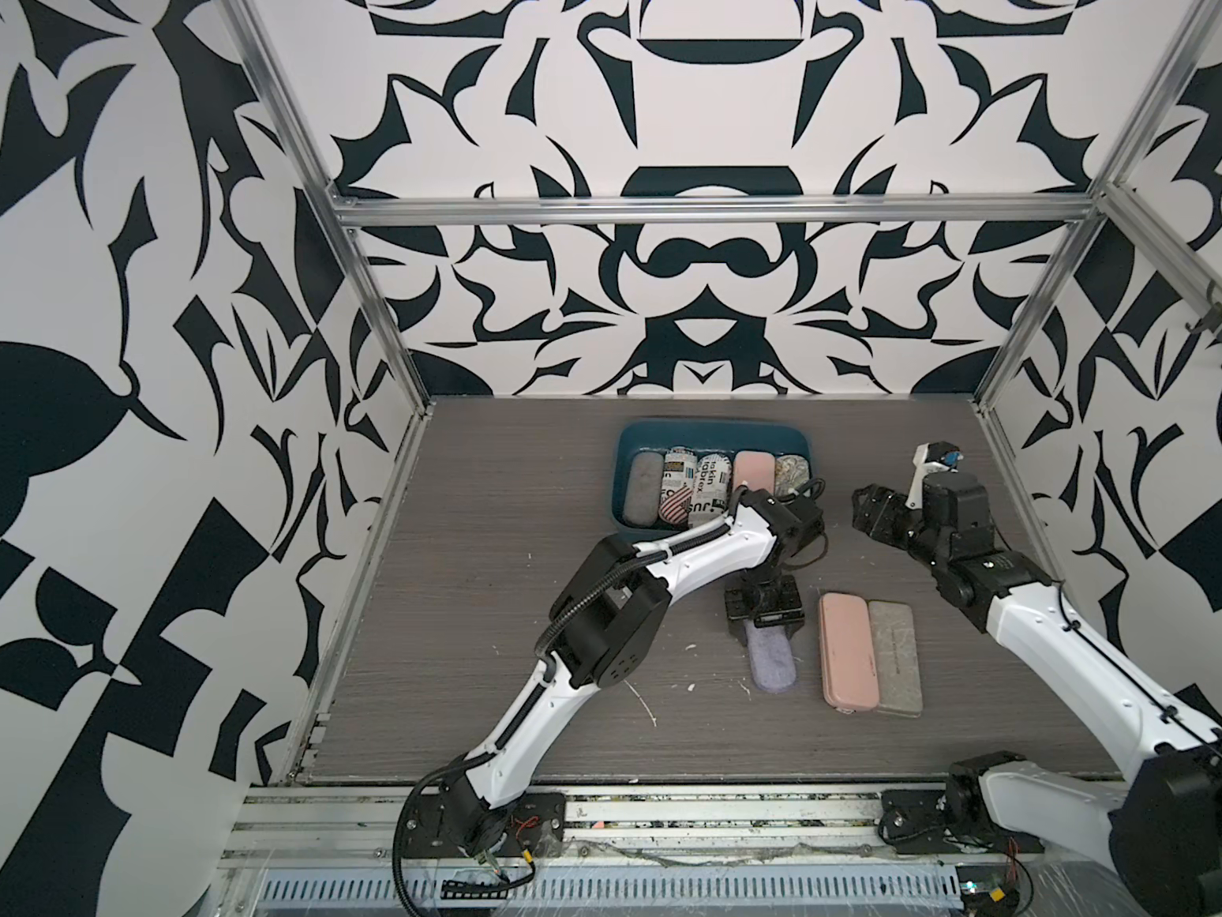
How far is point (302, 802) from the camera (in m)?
0.785
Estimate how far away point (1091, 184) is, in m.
0.933
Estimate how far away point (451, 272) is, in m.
1.050
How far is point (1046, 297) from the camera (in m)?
1.060
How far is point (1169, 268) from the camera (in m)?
0.786
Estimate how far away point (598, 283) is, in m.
1.074
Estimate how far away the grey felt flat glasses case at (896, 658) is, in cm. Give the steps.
Edge pixels: (890, 600), (902, 716)
Real size: about 16.4 cm
Size in the image = sqrt((902 - 890)^2 + (716 - 600)^2) = 117 px
Focal length: about 600 px
Depth = focal length * real size / size in the image = 600 * 16.4 / 117 = 84.1 cm
